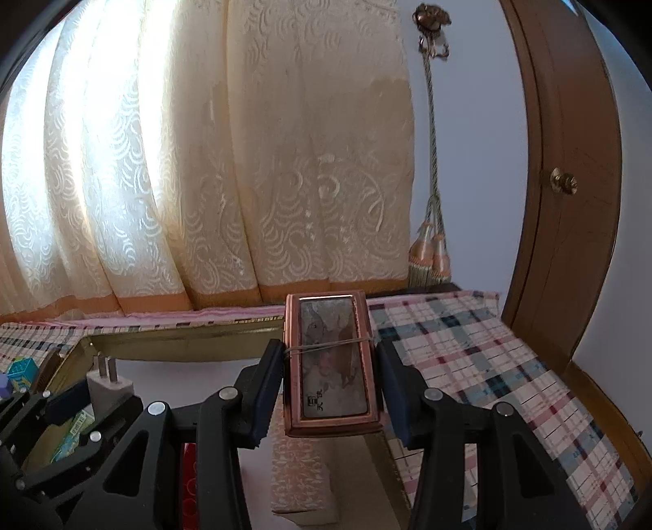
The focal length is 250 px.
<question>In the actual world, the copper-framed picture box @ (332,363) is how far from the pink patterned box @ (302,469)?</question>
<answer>5.8 cm.</answer>
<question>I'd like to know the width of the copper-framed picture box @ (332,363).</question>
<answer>3.7 cm.</answer>
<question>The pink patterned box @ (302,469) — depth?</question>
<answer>9.6 cm.</answer>
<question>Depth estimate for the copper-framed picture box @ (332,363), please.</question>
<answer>10.6 cm.</answer>
